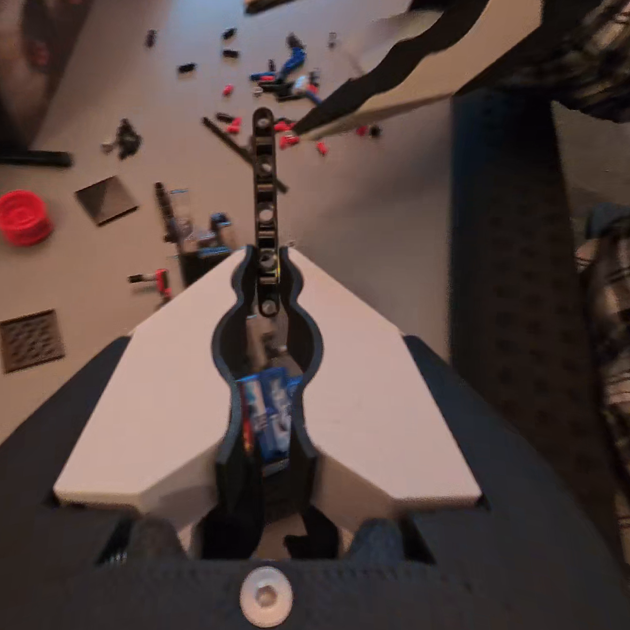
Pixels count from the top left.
In this image, which is closer: the dark square plate @ <32, 340> or the spot at <459, 4>?
The spot at <459, 4>
Work out how far the red wheel hub @ <22, 217> is from the camera's viewpoint. (in inches)
10.1 inches
Next: depth of the spot at <609, 523> minus depth of the spot at <226, 550>. (in inches)
2.0 inches
How far away from the viewer does the spot at <432, 381> sit? (in inches)
3.4 inches
Quick check: how far is the dark square plate @ <32, 340> from the red wheel hub @ <22, 217>? (in inches)
3.2 inches
Looking from the camera, how much further away is the spot at <357, 90> than the spot at <210, 302>? (in inches)
1.9 inches
What distance separates the spot at <462, 190> from the camera? (in inches)
14.6 inches
Measure the straight-line distance from the spot at <459, 4> to the spot at <462, 190>. (in inches)
8.9 inches
